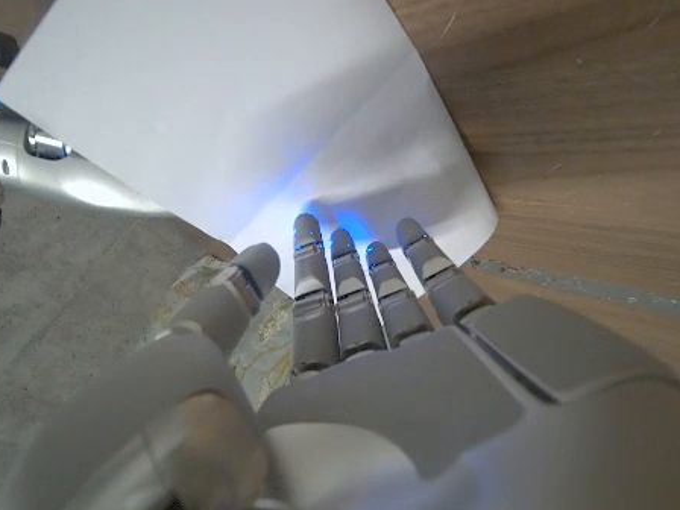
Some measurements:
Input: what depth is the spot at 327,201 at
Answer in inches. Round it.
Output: 7 inches
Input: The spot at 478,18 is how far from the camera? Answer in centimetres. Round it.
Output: 15 centimetres
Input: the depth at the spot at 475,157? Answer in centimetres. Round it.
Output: 20 centimetres
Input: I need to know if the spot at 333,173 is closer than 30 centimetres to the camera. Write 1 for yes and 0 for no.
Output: 1
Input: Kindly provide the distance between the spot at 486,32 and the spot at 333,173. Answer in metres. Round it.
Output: 0.09 metres
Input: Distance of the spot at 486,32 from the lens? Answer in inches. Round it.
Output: 6 inches
